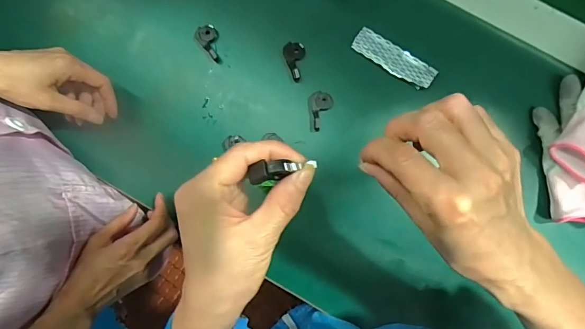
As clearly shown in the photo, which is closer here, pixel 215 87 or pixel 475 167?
pixel 475 167

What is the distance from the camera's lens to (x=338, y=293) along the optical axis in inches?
19.53

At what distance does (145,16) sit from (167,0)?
3.4 centimetres

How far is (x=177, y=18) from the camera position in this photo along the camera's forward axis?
1.641ft

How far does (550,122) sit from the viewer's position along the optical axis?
455mm

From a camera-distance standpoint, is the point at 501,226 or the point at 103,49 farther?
the point at 103,49

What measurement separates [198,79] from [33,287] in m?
0.282

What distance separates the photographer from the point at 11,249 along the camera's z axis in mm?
335

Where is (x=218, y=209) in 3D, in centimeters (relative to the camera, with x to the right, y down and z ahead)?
(-4.0, 2.4, 21.8)

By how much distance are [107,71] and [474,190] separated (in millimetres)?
455

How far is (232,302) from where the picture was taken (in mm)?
224

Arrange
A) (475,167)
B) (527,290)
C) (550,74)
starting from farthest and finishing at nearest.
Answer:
(550,74) > (527,290) > (475,167)

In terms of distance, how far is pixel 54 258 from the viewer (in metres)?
0.397

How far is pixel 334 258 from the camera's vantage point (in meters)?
0.494

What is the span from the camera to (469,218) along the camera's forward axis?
8.04 inches

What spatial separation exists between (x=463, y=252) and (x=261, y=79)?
0.340 metres

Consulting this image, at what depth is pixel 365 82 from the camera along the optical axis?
48.0 cm

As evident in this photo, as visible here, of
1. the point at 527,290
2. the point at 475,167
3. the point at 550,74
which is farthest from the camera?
the point at 550,74

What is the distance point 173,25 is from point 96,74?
0.388 ft

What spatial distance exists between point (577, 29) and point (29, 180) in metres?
0.606

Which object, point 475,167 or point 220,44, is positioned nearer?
point 475,167

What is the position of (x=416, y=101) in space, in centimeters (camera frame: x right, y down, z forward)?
(14.6, -7.4, 47.8)

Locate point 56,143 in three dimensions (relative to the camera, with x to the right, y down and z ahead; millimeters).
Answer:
(-272, -24, 467)
